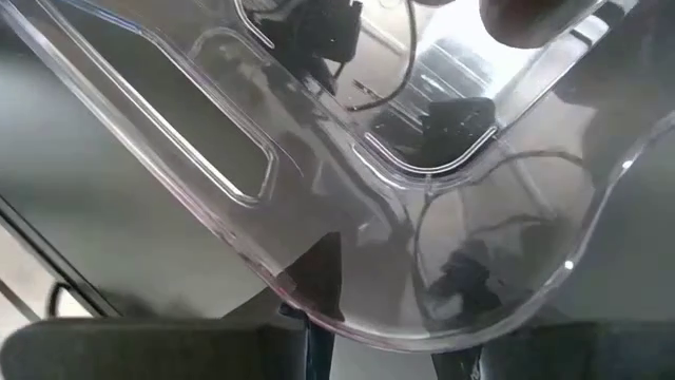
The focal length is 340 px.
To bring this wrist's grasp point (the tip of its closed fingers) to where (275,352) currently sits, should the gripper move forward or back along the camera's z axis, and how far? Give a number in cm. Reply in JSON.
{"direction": "back", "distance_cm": 6.1}

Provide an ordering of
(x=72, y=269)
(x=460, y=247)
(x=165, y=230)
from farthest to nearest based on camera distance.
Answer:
(x=72, y=269), (x=165, y=230), (x=460, y=247)

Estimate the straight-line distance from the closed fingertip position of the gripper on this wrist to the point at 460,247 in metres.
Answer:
0.074

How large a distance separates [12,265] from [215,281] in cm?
15.8

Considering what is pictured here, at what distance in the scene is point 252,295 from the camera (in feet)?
0.630

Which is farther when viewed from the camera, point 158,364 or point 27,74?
point 27,74

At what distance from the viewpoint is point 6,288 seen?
0.783 ft

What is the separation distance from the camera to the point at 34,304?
23.4cm

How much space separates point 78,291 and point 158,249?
0.074m

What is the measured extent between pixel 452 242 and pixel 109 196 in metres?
0.202

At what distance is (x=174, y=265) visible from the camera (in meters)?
0.206

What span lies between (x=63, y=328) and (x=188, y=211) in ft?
0.549

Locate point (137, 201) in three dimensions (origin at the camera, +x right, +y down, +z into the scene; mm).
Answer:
(-121, 5, 204)

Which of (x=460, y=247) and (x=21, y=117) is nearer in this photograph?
(x=460, y=247)

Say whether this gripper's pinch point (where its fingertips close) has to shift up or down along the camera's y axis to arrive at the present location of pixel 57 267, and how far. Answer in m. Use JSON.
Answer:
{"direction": "down", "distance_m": 0.033}

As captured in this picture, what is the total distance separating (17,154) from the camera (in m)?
0.221

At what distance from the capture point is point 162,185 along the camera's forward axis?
0.638 feet

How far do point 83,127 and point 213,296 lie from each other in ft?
0.420

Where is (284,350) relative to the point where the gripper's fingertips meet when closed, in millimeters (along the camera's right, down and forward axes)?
(-19, 6, -57)

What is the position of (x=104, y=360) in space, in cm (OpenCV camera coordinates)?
(-2.6, 1.8, 3.7)

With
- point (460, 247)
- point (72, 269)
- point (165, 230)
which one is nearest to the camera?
point (460, 247)

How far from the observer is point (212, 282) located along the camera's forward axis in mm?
200

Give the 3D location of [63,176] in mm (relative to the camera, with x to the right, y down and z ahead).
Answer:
(-175, -10, 214)

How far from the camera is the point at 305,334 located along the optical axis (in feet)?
0.211

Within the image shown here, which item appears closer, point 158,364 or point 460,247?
point 158,364

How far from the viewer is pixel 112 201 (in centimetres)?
20.9

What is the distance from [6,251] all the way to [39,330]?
0.925 feet
